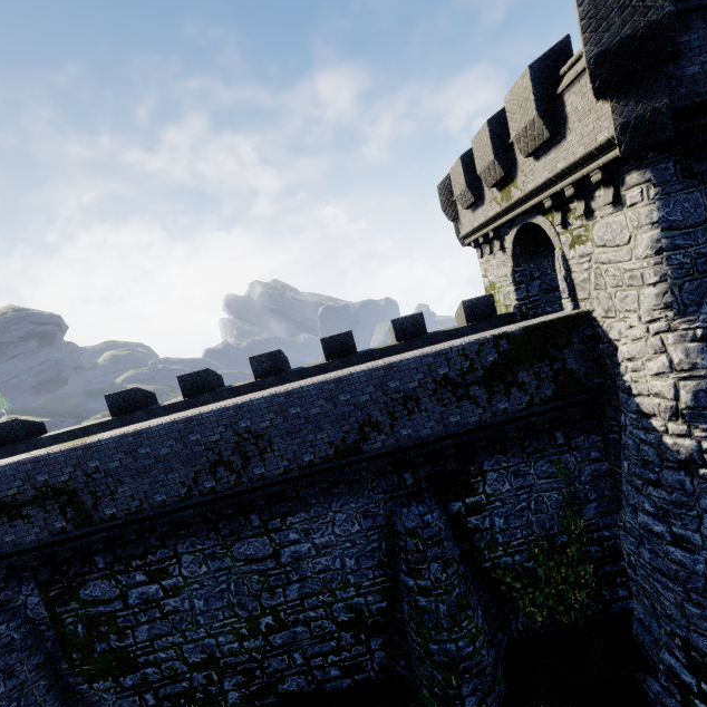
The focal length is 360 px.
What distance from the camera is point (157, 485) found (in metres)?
10.5

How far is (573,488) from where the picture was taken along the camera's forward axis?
11526 mm

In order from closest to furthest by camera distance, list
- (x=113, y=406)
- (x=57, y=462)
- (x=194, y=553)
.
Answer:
(x=57, y=462) < (x=194, y=553) < (x=113, y=406)

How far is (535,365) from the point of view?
10606 mm

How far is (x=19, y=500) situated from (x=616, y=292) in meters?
17.6

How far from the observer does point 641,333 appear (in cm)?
866

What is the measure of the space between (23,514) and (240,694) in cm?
891

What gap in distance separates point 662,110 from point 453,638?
1352 centimetres

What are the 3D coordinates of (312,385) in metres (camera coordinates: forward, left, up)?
(10.39, 1.18, -0.93)

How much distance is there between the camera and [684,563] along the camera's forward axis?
28.0 feet

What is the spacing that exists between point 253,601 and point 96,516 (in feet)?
18.0

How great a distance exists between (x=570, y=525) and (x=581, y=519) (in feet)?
1.46

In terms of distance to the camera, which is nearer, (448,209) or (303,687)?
(303,687)

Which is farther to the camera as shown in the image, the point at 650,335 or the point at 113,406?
the point at 113,406

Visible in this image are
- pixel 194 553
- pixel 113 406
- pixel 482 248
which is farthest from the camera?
pixel 482 248

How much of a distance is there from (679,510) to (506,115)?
37.2ft

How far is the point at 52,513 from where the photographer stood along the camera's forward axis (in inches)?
411

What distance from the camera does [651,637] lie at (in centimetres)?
1046

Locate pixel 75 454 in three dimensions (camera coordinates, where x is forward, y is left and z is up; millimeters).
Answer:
(10310, 8027, -2914)

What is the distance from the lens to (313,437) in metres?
10.5

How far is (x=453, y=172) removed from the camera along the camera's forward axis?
15005mm

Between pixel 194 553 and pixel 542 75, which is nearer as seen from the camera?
pixel 542 75

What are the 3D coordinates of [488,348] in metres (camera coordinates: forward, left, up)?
(10.50, -3.99, 0.15)
